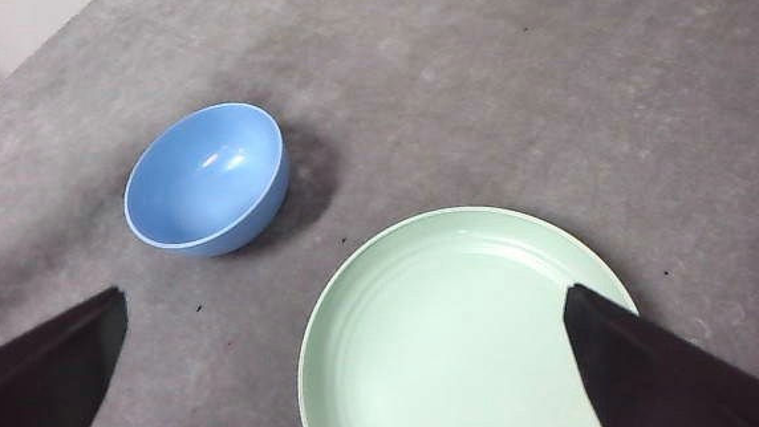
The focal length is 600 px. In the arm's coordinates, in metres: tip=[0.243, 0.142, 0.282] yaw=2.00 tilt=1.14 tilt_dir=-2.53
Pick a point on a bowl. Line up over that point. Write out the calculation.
Bowl: pixel (205, 181)
Where the gripper would land: below the image
Offset right in the image: about -0.217 m
Offset up in the image: about 0.274 m
Image right, in the arm's axes = (cos(yaw), sin(yaw)) = (cos(2.00), sin(2.00)) = (-0.416, 0.909)
Image up, in the arm's axes = (-sin(yaw), cos(yaw)) = (-0.909, -0.416)
Move = offset right * image right + offset up * image up = -0.217 * (-0.416, 0.909) + 0.274 * (-0.909, -0.416) = (-0.159, -0.311) m
Goal = tip + move = (0.243, 0.142) + (-0.159, -0.311) = (0.084, -0.169) m
Distance to move = sqrt((-0.159)^2 + (-0.311)^2) = 0.349 m
Lined up to begin with (within 0.02 m)? 0.349 >= 0.02, so no
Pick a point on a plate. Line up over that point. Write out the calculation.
Plate: pixel (461, 354)
Where the gripper would land: below the image
Offset right in the image: about -0.019 m
Offset up in the image: about 0.098 m
Image right, in the arm's axes = (cos(yaw), sin(yaw)) = (cos(2.00), sin(2.00)) = (-0.416, 0.909)
Image up, in the arm's axes = (-sin(yaw), cos(yaw)) = (-0.909, -0.416)
Move = offset right * image right + offset up * image up = -0.019 * (-0.416, 0.909) + 0.098 * (-0.909, -0.416) = (-0.081, -0.058) m
Goal = tip + move = (0.243, 0.142) + (-0.081, -0.058) = (0.162, 0.084) m
Distance to move = sqrt((-0.081)^2 + (-0.058)^2) = 0.100 m
Lined up to begin with (within 0.02 m)? 0.100 >= 0.02, so no
